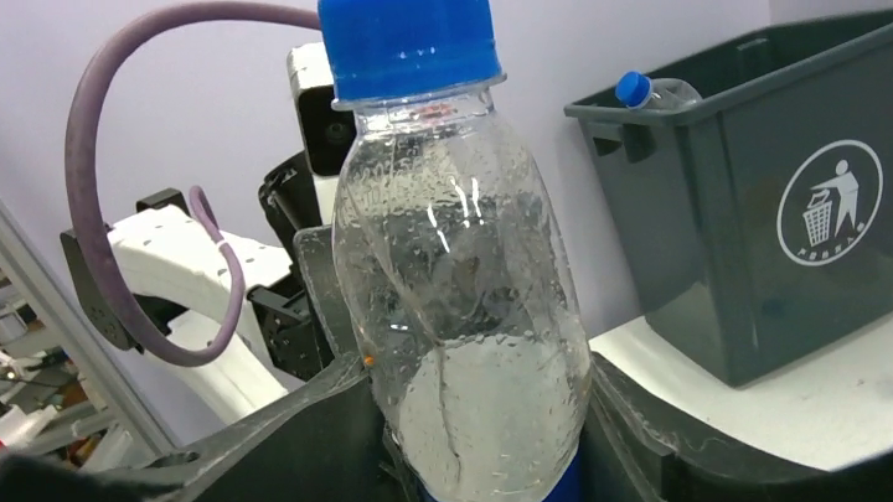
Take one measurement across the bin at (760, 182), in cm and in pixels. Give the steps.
Actual size ≈ 40.9 cm
Edge pixels: (752, 33), (865, 325)
Size in the image = √((865 − 752)² + (325 − 33)²) = 313 px
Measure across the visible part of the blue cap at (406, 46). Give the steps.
Actual size ≈ 2.8 cm
Edge pixels: (327, 50), (494, 43)
Size in the image = √((494 − 327)² + (50 − 43)²) = 167 px
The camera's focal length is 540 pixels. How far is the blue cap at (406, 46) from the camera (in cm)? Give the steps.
Distance from the camera = focal length × actual size / size in the image = 540 × 2.8 / 167 = 9.1 cm
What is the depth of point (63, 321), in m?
0.639
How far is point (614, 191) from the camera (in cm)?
68.2
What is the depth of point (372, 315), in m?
0.102
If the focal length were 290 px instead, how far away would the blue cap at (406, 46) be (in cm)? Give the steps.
Distance from the camera = focal length × actual size / size in the image = 290 × 2.8 / 167 = 4.9 cm
